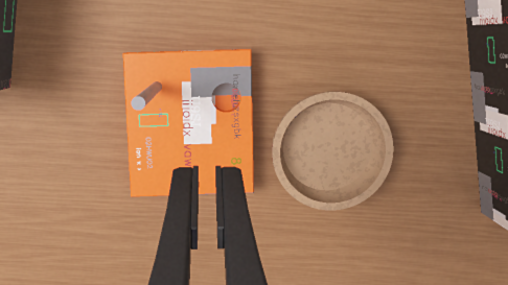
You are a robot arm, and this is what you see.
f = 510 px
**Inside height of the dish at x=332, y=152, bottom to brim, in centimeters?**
1

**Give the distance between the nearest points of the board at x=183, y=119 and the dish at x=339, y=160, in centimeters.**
1

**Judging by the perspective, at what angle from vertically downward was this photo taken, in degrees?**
13

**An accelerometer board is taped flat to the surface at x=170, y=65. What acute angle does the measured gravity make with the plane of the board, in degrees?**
90

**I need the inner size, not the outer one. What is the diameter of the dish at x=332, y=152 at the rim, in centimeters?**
5

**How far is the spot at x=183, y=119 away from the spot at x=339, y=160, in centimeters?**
8

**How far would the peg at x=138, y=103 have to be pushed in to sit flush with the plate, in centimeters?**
6

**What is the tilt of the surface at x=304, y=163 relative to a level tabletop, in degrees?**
0

